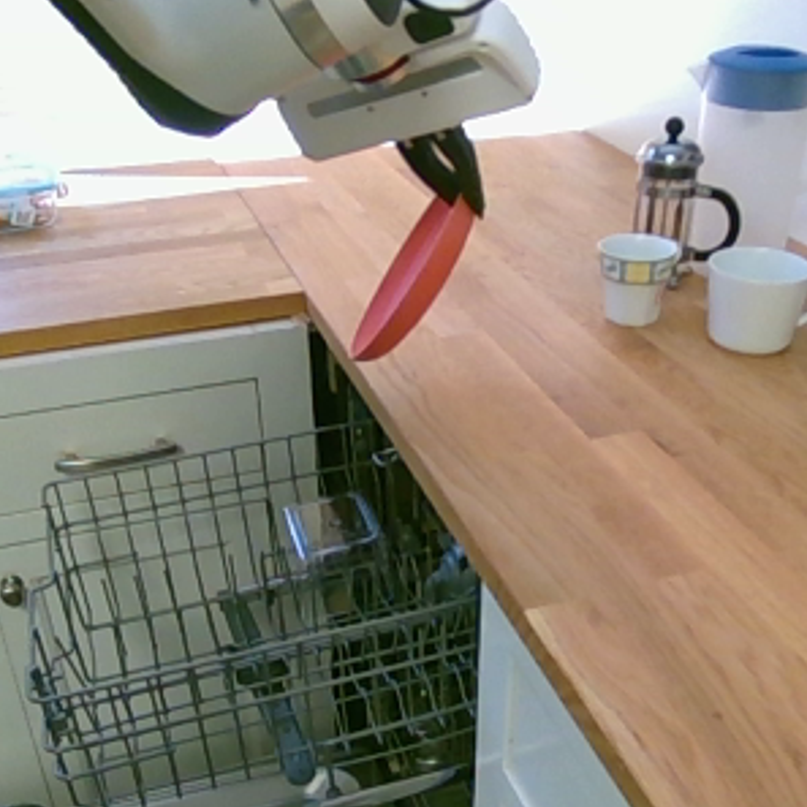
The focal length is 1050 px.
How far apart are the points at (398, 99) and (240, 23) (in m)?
0.195
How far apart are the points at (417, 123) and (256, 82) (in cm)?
19.0
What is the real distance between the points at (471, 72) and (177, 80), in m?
0.222
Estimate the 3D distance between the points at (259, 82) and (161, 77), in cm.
5.6
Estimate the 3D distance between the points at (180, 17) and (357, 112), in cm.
21.0
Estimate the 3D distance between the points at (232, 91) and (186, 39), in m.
0.038
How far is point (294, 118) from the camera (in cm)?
79.7
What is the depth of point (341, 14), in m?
0.588
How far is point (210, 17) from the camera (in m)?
0.587
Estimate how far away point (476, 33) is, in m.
0.695
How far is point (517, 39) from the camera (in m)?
0.719
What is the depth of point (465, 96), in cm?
74.8
